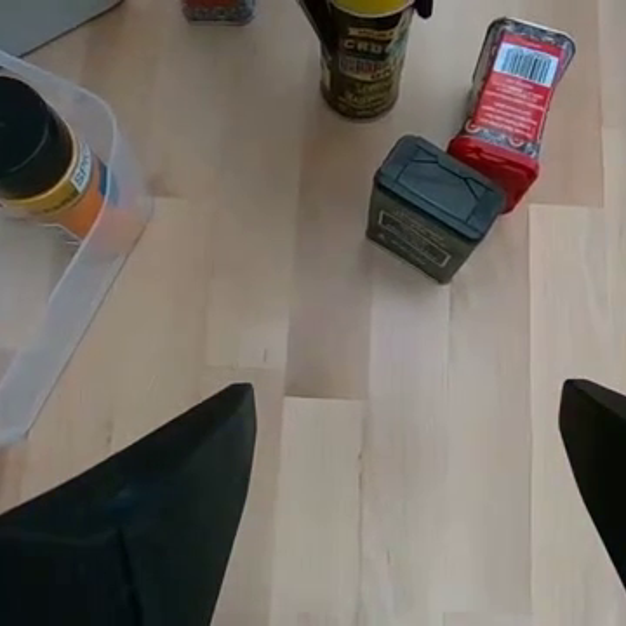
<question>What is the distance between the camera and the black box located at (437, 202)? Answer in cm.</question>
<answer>25.9 cm</answer>
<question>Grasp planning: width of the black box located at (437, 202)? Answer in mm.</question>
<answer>56 mm</answer>
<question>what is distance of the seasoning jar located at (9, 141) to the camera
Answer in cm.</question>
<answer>22.5 cm</answer>
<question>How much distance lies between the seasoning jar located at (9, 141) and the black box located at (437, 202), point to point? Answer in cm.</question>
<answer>18.1 cm</answer>
